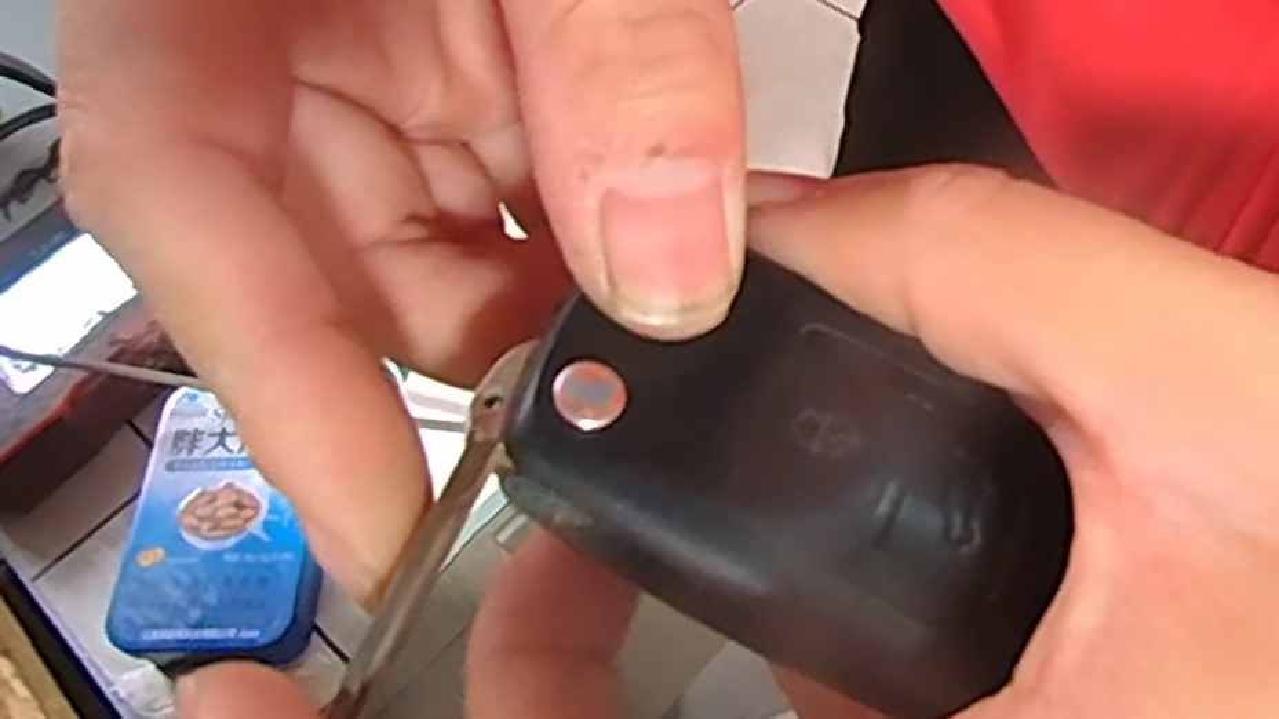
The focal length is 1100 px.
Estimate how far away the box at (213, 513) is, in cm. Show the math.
Edges: (181, 387), (181, 672)
Actual size ≈ 10.0 cm
Size in the image = 672 - 387 = 285 px
Distance = focal length · actual size / size in the image = 1100 · 10.0 / 285 = 38.6 cm
